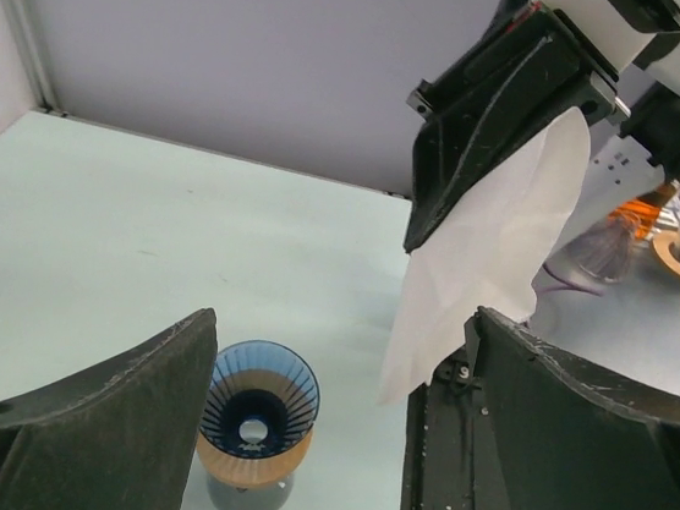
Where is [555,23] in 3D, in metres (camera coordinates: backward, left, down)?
(-0.220, -0.100, -0.108)

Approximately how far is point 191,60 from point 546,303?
0.699 metres

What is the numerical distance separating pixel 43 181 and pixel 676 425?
33.31 inches

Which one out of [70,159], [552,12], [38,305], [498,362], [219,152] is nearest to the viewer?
[498,362]

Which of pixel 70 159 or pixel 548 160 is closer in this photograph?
pixel 548 160

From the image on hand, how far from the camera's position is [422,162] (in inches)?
11.25

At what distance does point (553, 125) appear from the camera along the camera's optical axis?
19.6 cm

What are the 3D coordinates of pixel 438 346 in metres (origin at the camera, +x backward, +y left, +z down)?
(-0.185, -0.038, 0.036)

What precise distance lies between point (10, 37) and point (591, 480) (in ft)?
3.236

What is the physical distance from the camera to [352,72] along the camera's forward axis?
0.773 meters

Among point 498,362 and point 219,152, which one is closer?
point 498,362

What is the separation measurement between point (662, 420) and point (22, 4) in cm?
97.2

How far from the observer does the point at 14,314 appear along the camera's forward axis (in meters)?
0.582

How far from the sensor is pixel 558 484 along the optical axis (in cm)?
9.0

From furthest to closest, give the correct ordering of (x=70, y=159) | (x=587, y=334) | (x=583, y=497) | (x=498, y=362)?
(x=70, y=159)
(x=587, y=334)
(x=498, y=362)
(x=583, y=497)

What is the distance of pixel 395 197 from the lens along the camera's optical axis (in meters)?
0.853

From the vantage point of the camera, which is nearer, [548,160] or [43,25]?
[548,160]

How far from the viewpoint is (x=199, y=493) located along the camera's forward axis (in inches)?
19.17

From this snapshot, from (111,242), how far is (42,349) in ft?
0.578

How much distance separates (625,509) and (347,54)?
2.528ft

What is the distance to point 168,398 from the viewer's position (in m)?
0.110

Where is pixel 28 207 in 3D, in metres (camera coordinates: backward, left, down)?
(-0.696, 0.450, -0.069)

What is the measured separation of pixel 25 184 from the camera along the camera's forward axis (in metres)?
0.725
